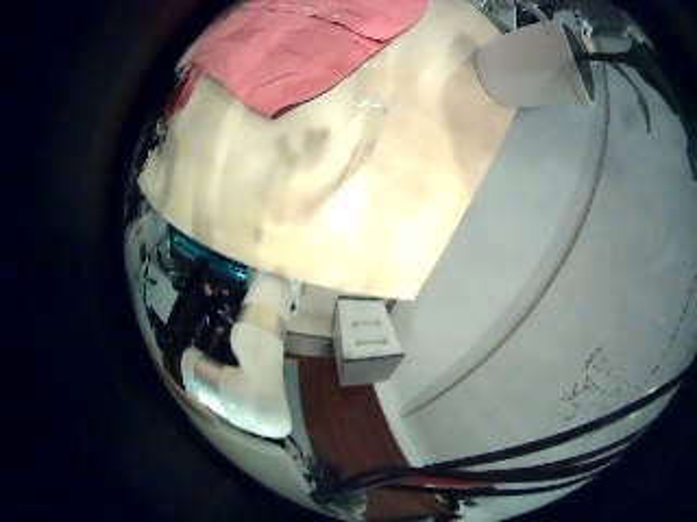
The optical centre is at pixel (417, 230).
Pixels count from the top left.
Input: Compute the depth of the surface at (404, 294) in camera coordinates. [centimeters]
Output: 40.7 cm.
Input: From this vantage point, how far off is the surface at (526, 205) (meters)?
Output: 0.673 m.
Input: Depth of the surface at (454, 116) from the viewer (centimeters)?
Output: 27.6 cm.
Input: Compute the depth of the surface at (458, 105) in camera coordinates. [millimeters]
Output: 270 mm.
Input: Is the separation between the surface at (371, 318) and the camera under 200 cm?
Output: Yes.
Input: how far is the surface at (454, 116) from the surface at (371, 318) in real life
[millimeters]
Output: 1205 mm.
